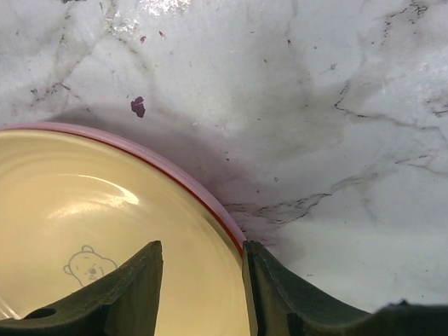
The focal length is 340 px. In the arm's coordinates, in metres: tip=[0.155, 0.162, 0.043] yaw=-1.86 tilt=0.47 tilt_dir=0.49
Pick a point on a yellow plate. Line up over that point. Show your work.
Yellow plate: at (47, 209)
Going straight down, the gripper lands at: (215, 232)
Gap right in the picture ≈ -0.098 m
Gap up in the picture ≈ -0.001 m
Picture right, in the arm's axes = (cos(yaw), sin(yaw)) = (cos(-1.86), sin(-1.86)) = (-0.285, -0.958)
Picture up, in the arm's axes = (-sin(yaw), cos(yaw)) = (0.958, -0.285)
Move = gap right · picture right + gap up · picture up = -0.098 · (-0.285, -0.958) + (-0.001) · (0.958, -0.285) = (0.027, 0.094) m
New position = tip + move = (0.155, 0.162) + (0.027, 0.094) = (0.182, 0.256) m
Distance to move = √(0.027² + 0.094²) = 0.098 m
Lined up before the move (within 0.02 m)? 0.098 ≥ 0.02, so no
